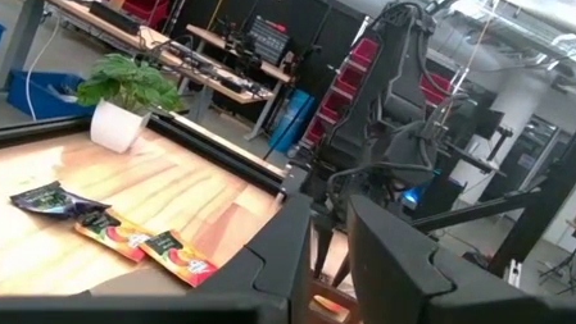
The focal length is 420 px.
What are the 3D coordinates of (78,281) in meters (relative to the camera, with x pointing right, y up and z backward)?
(-0.176, -0.100, -0.353)

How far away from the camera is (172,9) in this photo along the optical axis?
473.6 cm

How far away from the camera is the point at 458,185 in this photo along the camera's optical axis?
12.644 ft

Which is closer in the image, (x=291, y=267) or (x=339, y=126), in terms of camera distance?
(x=291, y=267)

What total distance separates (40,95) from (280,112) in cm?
263.4

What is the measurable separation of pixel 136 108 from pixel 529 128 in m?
4.457

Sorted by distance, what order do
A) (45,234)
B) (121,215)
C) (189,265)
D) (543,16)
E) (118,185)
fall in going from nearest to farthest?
(45,234) → (189,265) → (121,215) → (118,185) → (543,16)

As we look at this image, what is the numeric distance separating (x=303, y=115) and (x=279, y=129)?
12.50 inches

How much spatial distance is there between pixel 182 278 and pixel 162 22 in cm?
487.3

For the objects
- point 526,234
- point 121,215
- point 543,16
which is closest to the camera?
point 121,215

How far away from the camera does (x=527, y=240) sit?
2.384 ft

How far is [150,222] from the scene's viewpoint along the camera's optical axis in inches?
19.34

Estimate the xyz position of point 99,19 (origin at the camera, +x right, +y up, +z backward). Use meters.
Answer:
(-0.959, 0.725, -2.080)

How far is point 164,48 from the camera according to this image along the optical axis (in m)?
2.182

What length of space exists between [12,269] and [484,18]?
15.790ft

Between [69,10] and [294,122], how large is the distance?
9.381 feet

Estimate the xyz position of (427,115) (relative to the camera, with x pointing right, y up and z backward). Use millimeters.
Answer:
(197, 65, -580)

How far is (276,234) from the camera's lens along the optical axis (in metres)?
0.081

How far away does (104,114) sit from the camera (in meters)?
0.593

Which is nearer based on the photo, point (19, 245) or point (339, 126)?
point (19, 245)

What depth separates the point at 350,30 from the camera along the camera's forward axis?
4.517 m

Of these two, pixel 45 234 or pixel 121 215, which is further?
pixel 121 215

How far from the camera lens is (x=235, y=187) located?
725 mm
